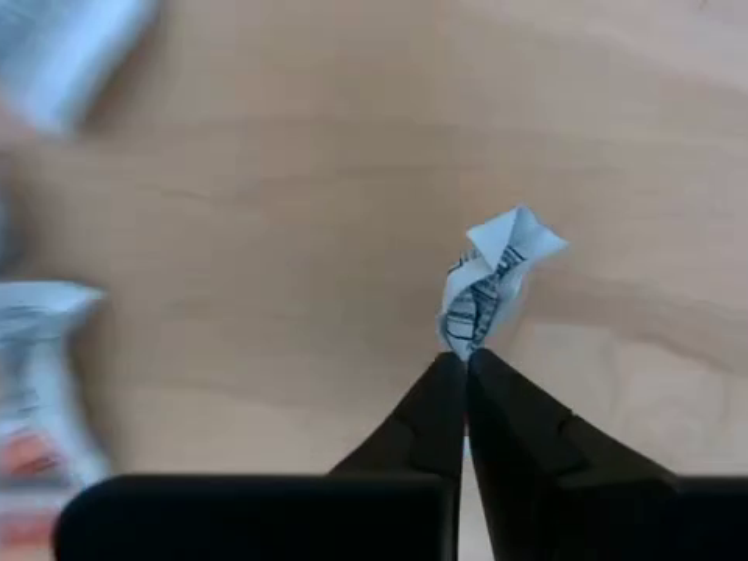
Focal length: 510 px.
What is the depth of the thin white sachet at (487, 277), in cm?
11.7
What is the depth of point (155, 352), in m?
0.113
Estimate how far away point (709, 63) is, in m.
0.102
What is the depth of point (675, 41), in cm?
9.9
